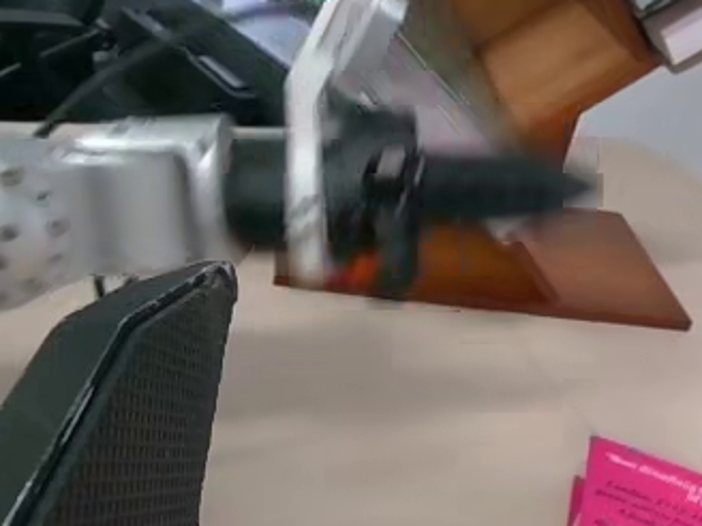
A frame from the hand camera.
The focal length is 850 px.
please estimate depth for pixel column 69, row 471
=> 6.8 centimetres.
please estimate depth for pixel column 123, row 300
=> 9.0 centimetres.
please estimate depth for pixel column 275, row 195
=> 31.7 centimetres.
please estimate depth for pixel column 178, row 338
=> 8.9 centimetres.
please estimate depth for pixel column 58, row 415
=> 7.2 centimetres.
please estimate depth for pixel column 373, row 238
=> 31.8 centimetres.
